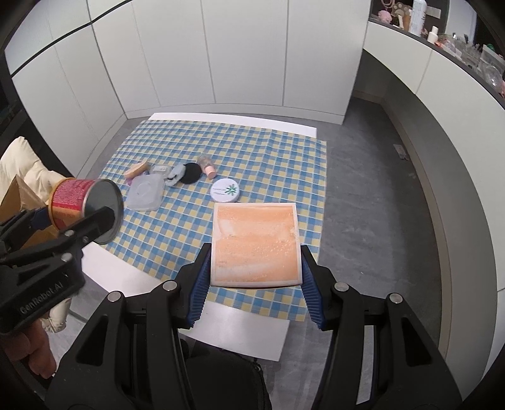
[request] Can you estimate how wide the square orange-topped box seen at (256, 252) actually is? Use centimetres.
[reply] The real-world width of the square orange-topped box seen at (256, 252) is close to 4.9 centimetres.
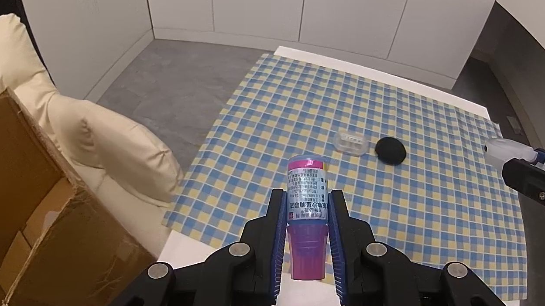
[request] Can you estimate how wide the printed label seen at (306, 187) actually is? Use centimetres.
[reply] The real-world width of the printed label seen at (306, 187) is close to 1.7 centimetres.
